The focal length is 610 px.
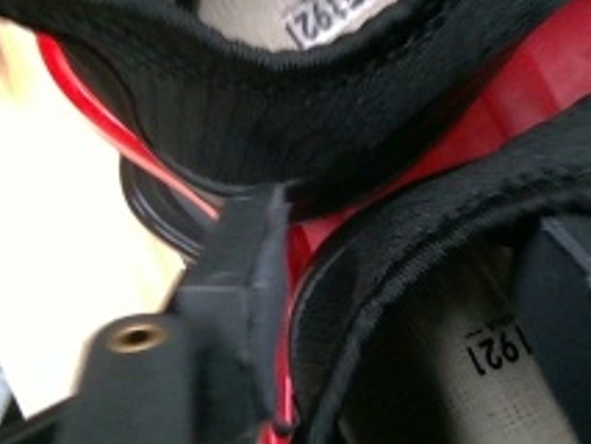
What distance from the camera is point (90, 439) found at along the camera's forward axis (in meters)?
0.057

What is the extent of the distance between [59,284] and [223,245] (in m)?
0.436

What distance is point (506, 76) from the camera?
17.5 cm

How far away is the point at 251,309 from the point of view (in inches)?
3.06

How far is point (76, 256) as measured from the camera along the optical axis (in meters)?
0.492

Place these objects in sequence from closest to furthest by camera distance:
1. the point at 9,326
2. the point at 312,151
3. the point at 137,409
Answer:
the point at 137,409 → the point at 312,151 → the point at 9,326

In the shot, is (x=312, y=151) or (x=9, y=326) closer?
(x=312, y=151)

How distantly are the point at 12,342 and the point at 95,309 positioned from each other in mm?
62

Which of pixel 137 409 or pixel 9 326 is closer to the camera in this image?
pixel 137 409

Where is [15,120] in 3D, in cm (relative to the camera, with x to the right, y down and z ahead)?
(-22.4, -8.2, 50.3)

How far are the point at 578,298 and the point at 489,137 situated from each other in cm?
10.9

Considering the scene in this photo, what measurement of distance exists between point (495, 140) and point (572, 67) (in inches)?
1.23

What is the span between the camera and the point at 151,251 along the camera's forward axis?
501mm

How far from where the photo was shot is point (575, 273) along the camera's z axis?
7.7 cm

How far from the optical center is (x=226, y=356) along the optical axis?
0.258 feet

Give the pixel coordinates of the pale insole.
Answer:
[459, 395]

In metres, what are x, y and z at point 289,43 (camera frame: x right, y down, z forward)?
(-0.001, -0.049, 0.163)

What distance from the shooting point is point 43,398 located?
474mm
